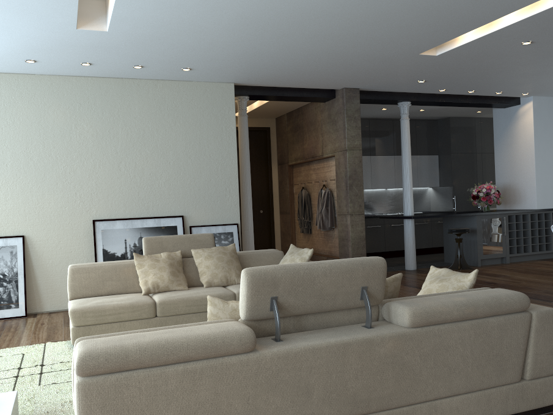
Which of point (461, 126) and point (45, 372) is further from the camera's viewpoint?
point (461, 126)

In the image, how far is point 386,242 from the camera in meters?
11.3

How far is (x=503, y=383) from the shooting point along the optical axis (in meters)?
2.90

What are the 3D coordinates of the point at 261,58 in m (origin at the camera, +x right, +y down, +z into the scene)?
(-0.18, -1.79, 6.52)

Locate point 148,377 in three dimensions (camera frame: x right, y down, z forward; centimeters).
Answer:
(-53, 70, 222)

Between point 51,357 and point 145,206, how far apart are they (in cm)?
297

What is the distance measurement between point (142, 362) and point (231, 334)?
0.39 m

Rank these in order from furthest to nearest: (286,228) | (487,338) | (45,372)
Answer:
(286,228) → (45,372) → (487,338)

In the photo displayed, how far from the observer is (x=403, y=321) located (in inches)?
108

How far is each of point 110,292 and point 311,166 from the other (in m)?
5.20

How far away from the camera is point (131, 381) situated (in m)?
2.19

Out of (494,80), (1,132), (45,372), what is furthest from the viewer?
(494,80)

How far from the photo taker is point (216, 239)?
7588mm

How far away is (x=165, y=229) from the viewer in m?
7.34

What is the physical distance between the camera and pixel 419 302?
2.83 metres

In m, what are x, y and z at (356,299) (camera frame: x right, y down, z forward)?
(0.41, 0.47, 2.80)

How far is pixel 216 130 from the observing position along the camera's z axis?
7653 mm

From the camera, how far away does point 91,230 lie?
703cm

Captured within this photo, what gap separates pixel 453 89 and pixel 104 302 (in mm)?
6569

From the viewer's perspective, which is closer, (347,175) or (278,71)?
(278,71)

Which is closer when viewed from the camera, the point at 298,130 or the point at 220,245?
the point at 220,245

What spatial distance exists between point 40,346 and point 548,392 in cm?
421

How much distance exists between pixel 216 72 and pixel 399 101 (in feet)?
11.6
